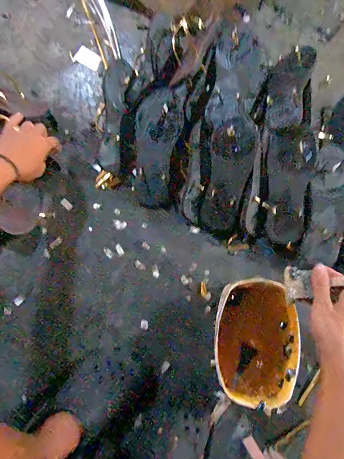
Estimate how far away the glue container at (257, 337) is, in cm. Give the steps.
Endpoints: (255, 278), (255, 409)
Physical span ~ 23.2 cm
Apparent span = 409 - 278 = 131 px
Focal length ~ 290 px
Depth = focal length * physical span / apparent span = 290 * 23.2 / 131 = 51.4 cm
